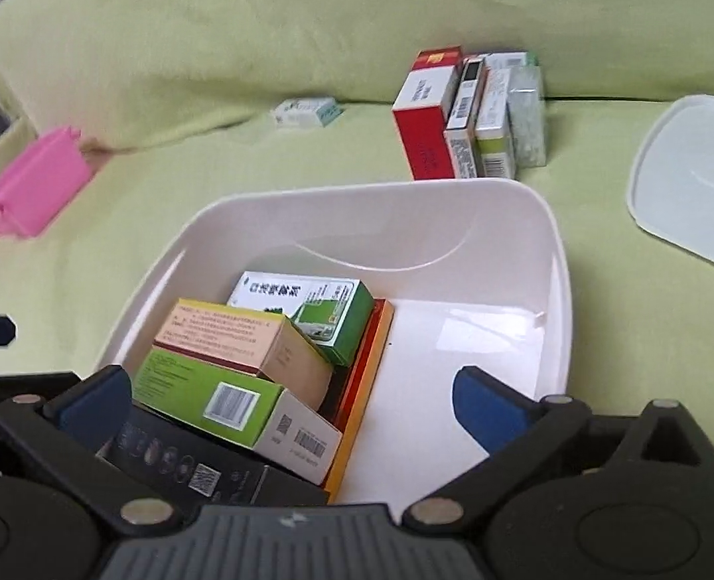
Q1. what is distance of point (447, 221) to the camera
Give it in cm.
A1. Seen from the camera, point (447, 221) lies at a depth of 30.6 cm.

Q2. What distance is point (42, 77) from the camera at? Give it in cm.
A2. The camera is separated from point (42, 77) by 89.3 cm.

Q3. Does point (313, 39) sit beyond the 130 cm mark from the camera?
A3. No.

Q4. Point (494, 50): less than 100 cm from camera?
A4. Yes.

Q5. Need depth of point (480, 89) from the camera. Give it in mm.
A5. Seen from the camera, point (480, 89) lies at a depth of 417 mm.

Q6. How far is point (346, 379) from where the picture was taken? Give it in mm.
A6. The estimated depth of point (346, 379) from the camera is 339 mm.

